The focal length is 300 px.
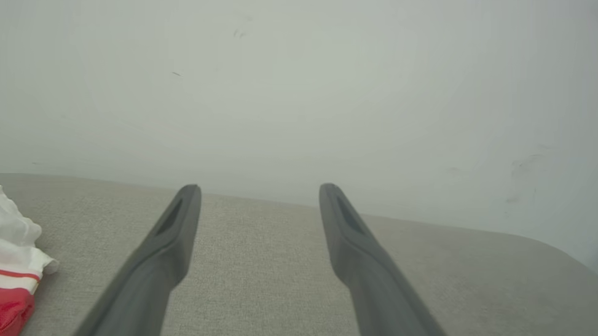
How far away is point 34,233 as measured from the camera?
25.2 cm

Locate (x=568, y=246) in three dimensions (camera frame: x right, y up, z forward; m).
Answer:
(0.792, -0.232, 0.913)

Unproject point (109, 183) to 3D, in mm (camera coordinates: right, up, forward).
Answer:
(-297, -24, 442)

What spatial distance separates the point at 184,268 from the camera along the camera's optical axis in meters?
0.081

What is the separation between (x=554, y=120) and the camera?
2.397 ft

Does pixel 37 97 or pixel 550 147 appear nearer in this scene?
pixel 37 97

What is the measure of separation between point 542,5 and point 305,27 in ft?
1.592

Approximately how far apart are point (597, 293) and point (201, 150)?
0.715 m

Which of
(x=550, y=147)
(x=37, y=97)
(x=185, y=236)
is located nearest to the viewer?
(x=185, y=236)

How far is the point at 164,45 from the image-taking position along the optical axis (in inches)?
20.44

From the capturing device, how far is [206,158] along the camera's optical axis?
612mm

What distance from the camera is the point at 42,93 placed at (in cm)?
50.7

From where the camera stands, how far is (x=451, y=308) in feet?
1.150

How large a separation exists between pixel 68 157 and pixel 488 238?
82.8 cm

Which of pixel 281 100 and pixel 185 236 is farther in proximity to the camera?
pixel 281 100

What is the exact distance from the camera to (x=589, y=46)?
2.210ft

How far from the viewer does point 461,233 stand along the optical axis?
561 millimetres

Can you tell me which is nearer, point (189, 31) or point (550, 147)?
point (189, 31)

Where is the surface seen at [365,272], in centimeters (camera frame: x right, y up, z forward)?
(1.6, -2.5, 7.2)

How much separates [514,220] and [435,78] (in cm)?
47.8

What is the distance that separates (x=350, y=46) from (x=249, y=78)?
20.1 cm

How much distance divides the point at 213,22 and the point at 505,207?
2.702 feet

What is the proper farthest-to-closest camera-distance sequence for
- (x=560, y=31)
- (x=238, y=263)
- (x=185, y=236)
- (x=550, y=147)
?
1. (x=550, y=147)
2. (x=560, y=31)
3. (x=238, y=263)
4. (x=185, y=236)
